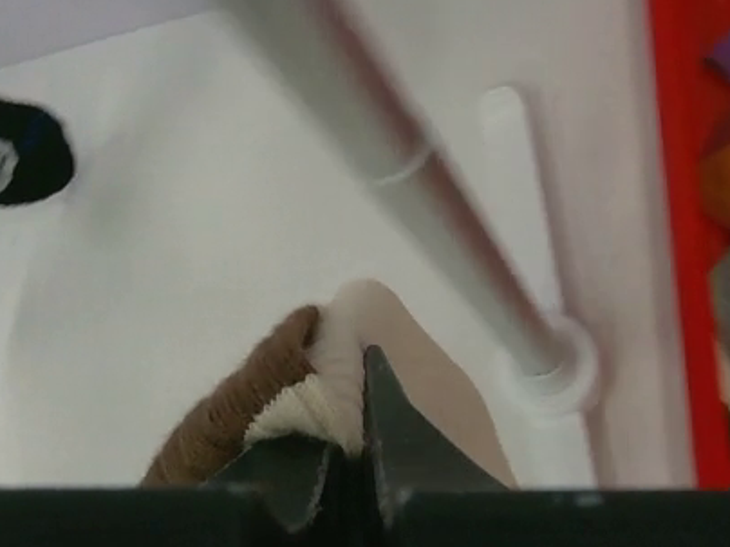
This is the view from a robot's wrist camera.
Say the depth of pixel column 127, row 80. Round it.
63 cm
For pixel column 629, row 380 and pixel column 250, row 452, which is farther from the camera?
pixel column 629, row 380
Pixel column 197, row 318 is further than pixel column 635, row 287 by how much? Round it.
11 cm
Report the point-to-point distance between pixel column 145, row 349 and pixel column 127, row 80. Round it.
26 cm
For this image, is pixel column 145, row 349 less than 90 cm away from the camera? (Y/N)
Y
